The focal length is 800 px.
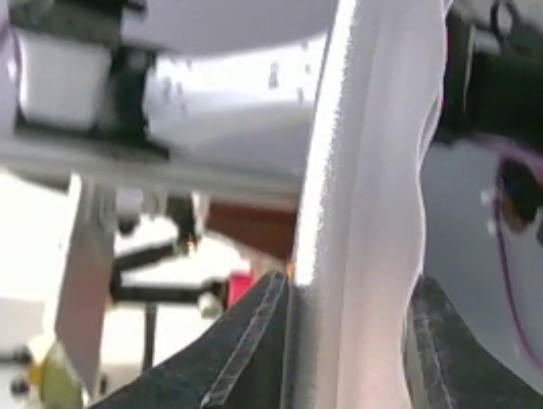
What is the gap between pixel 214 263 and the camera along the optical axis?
5.112 ft

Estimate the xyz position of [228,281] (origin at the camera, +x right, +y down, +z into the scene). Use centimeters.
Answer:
(-7.7, 14.5, 153.4)

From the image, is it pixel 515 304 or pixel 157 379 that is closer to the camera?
pixel 157 379

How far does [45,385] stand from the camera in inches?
131.13

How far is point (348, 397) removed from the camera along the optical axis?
0.418 ft

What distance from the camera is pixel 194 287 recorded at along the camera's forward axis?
1550 mm

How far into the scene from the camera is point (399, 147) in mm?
141

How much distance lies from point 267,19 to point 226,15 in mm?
41

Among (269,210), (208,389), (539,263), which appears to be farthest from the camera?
(269,210)

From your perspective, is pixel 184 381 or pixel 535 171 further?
pixel 535 171

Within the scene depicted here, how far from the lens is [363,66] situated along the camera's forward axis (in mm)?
147

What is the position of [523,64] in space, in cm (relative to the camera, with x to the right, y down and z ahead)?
(17.4, -9.7, 53.4)

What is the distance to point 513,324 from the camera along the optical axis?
575mm

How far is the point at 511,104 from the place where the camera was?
52.9cm

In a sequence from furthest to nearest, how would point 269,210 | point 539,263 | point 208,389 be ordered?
point 269,210, point 539,263, point 208,389

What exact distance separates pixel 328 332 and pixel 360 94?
1.72 inches

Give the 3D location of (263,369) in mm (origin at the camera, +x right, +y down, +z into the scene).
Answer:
(-1, 22, 110)

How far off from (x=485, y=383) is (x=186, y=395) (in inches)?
1.29

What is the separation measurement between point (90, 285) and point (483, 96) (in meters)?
0.639

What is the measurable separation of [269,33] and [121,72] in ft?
0.785

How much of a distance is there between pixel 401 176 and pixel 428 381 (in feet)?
0.178

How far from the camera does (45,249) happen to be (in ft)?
11.184
